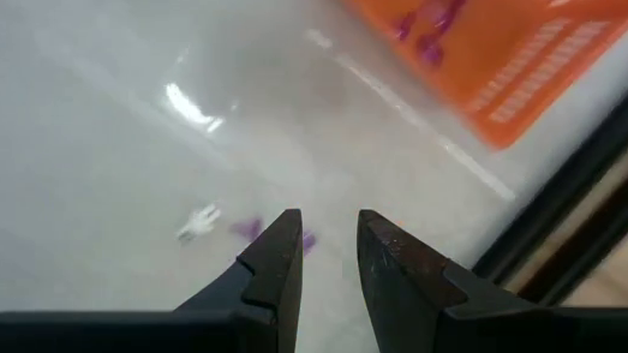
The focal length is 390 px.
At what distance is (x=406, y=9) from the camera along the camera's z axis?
9.70 inches

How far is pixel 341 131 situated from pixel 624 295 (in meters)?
0.28

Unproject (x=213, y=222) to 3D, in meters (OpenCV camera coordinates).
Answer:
(-0.071, 0.032, 0.273)

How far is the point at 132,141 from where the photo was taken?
252 millimetres

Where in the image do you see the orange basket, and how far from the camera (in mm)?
(484, 24), 256 mm

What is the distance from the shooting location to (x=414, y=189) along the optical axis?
0.29 metres

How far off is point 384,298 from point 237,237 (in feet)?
0.68

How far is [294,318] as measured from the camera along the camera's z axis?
0.09 metres

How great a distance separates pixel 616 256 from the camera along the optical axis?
0.31 m

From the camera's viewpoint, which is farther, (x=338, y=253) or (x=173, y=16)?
(x=338, y=253)

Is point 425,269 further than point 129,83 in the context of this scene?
No

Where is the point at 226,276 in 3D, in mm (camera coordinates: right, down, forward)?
(-15, 18, 68)

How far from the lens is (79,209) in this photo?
26.1cm

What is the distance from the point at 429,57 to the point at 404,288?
0.22m

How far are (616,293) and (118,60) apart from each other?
16.46 inches

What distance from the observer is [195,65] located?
24.3 centimetres

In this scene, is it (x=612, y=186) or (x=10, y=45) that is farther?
(x=612, y=186)

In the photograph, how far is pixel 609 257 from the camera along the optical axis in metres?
0.31
